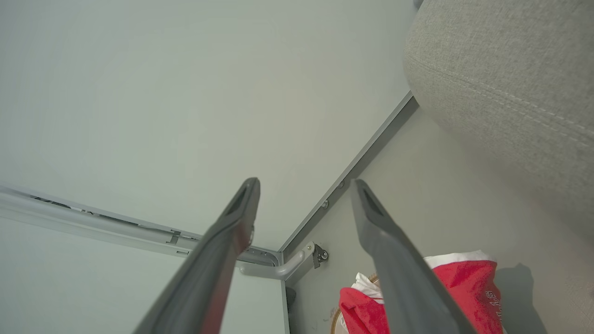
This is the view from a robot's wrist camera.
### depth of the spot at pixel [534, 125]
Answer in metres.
0.160

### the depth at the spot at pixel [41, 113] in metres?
0.521

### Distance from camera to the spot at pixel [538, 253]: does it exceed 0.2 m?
yes

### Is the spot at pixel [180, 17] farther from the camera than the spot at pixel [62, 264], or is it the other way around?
spot at pixel [62, 264]

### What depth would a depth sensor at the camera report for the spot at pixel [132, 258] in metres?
0.642

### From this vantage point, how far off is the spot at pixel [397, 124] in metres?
0.736

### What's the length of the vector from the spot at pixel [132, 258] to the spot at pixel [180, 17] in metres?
0.646

